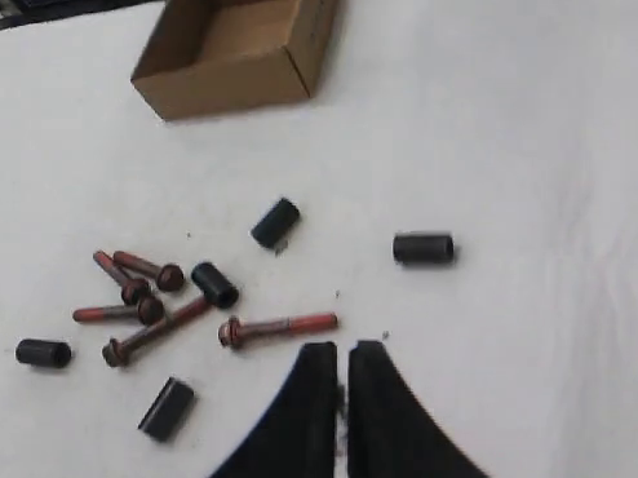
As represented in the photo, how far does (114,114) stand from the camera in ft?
2.061

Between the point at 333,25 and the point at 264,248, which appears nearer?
the point at 264,248

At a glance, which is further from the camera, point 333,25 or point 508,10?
point 333,25

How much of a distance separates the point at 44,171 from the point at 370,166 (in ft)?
1.123

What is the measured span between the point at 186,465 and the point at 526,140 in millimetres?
290

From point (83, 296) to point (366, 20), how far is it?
32.7 centimetres

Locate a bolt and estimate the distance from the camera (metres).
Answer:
(279,324), 0.398 metres

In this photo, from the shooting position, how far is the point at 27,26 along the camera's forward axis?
32.73 inches

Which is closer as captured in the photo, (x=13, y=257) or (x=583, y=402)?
(x=583, y=402)

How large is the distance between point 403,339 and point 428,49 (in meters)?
0.247

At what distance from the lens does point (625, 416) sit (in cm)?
30.1

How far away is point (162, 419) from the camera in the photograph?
0.386 m

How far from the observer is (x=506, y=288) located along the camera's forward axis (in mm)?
359

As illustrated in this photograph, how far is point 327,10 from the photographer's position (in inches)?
22.19

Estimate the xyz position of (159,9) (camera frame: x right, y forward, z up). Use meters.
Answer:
(-0.179, 0.715, 0.258)

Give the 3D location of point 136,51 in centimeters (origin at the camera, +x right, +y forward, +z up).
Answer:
(-19.5, 68.2, 20.1)

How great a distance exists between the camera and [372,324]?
0.380 metres

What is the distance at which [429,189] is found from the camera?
41.9 cm
